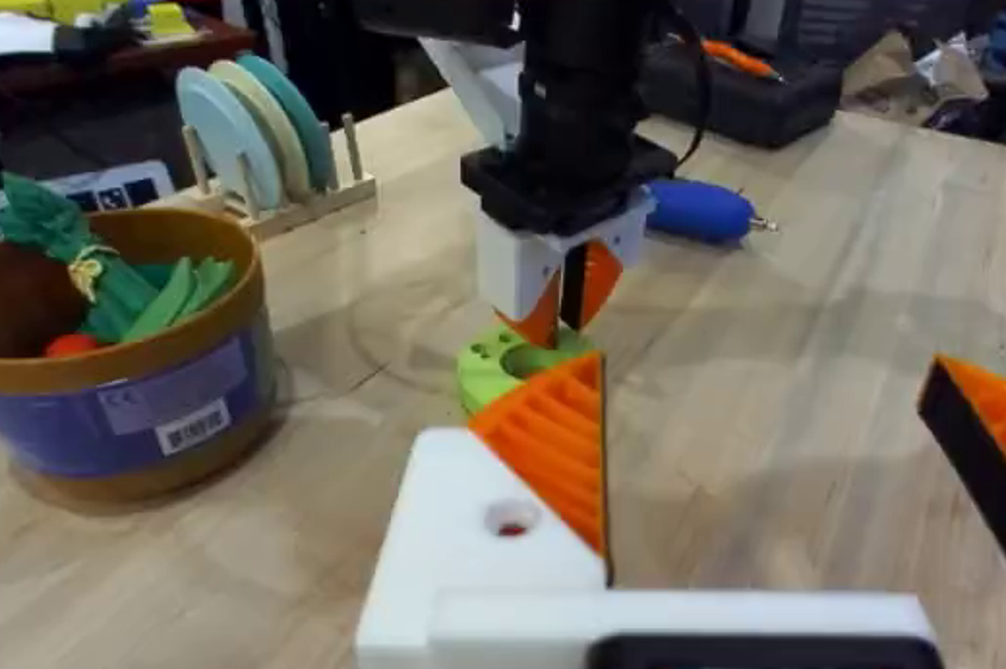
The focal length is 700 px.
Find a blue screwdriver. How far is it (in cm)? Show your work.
Position in the image: (705, 215)
Opposite edges: (706, 240), (716, 187)
Apparent size = √((716 − 706)² + (240 − 187)²) = 54 px
True size ≈ 4.4 cm
Distance from the camera = focal length × true size / apparent size = 700 × 4.4 / 54 = 57.0 cm
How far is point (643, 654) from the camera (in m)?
0.106
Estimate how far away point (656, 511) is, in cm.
36.3
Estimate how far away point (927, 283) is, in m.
0.568
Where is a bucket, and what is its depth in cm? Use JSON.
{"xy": [124, 420], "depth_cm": 30.7}
